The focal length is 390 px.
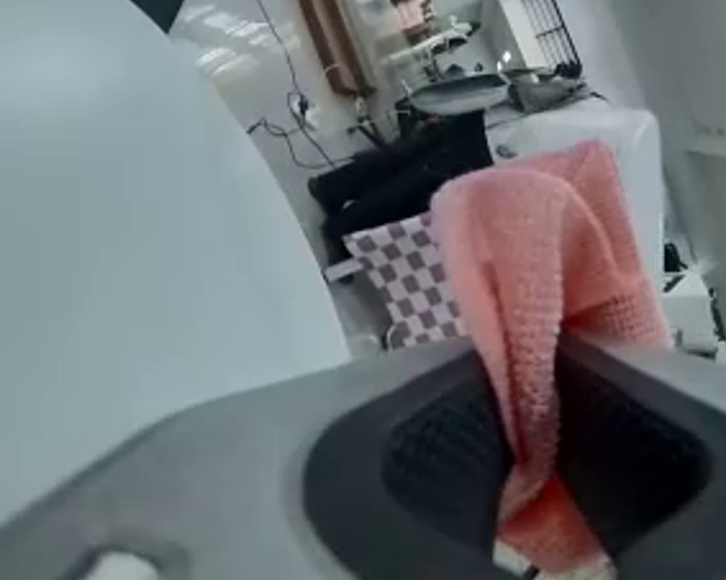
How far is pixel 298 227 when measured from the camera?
1.400 ft

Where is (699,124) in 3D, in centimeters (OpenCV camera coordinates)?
(294.1, -131.7, 236.0)

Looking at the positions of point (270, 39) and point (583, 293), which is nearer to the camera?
point (583, 293)

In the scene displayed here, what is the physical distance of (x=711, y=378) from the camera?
5.9cm

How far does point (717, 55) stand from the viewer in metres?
1.660

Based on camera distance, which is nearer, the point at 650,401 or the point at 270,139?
the point at 650,401

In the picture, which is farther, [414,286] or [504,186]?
[414,286]

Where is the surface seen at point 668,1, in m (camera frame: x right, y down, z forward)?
(2.329, -2.238, 1.832)

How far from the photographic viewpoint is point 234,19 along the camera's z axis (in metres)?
1.739

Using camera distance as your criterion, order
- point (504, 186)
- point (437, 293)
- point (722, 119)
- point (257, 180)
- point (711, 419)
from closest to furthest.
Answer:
point (711, 419)
point (504, 186)
point (257, 180)
point (437, 293)
point (722, 119)

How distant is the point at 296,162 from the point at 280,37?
34.09 inches

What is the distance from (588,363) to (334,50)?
3096mm

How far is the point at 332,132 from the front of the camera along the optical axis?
8.204 feet

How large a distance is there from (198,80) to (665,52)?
12.528 ft

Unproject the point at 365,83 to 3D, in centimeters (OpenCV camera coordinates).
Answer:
(-7.0, -158.4, 287.3)

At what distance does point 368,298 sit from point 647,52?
323.8 cm

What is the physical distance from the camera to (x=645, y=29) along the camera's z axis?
2275mm

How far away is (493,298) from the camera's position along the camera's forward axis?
95mm

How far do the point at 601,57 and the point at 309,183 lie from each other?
3.619 metres

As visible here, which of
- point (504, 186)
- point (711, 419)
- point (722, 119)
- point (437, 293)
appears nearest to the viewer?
point (711, 419)

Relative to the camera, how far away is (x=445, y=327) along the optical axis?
5.682 feet

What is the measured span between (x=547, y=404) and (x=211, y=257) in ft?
0.881

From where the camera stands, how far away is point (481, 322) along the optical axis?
0.096 metres
